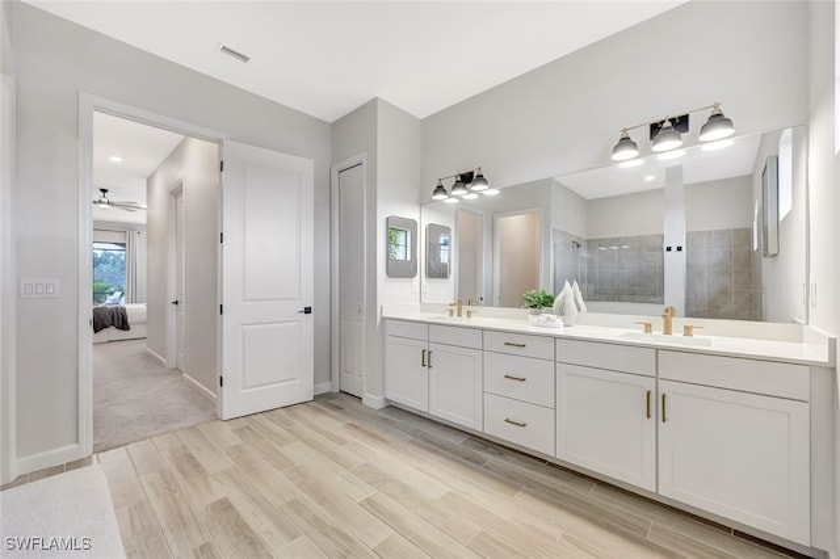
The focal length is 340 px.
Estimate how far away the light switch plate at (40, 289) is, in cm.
213.7
